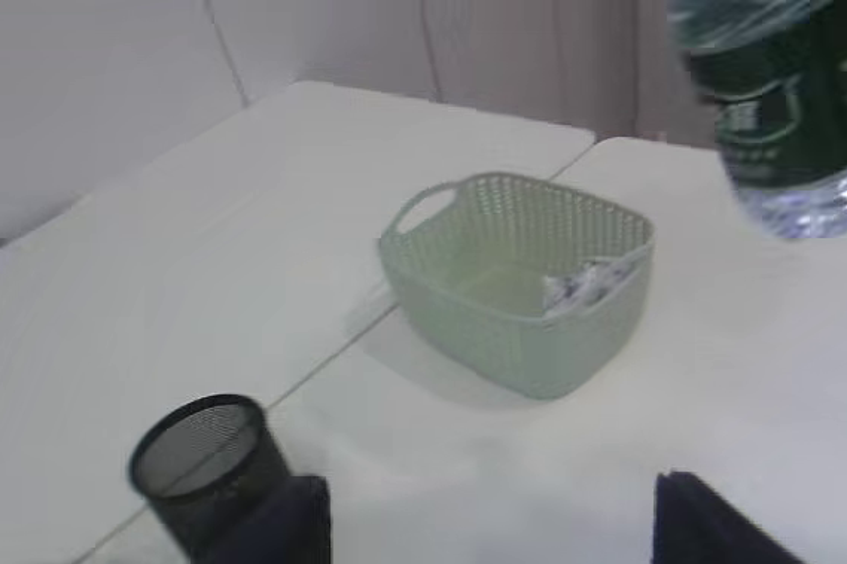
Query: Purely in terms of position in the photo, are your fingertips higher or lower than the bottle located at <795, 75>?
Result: In the photo, the fingertips appear lower than the bottle located at <795, 75>.
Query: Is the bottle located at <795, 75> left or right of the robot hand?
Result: My answer: right.
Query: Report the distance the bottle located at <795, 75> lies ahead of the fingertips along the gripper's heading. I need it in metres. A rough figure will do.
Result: Still 0.12 metres.
